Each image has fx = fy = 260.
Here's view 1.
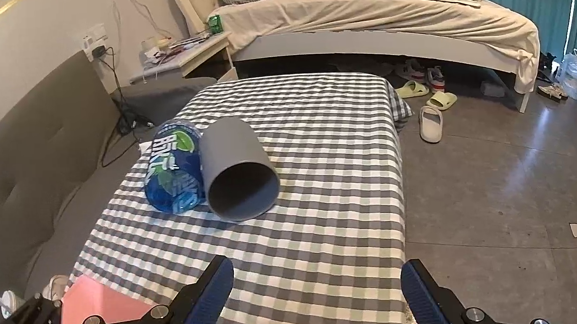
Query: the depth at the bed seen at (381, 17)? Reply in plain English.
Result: The distance between the camera and the bed seen at (381, 17) comes out to 109.2 cm.
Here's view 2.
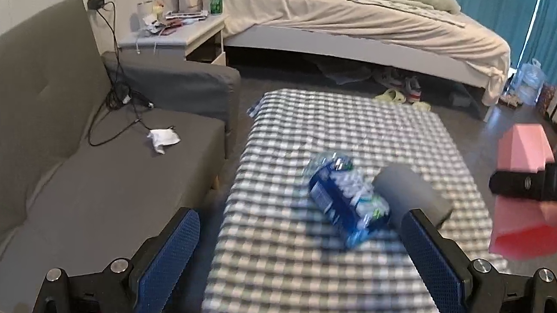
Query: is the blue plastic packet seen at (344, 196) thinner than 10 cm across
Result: Yep.
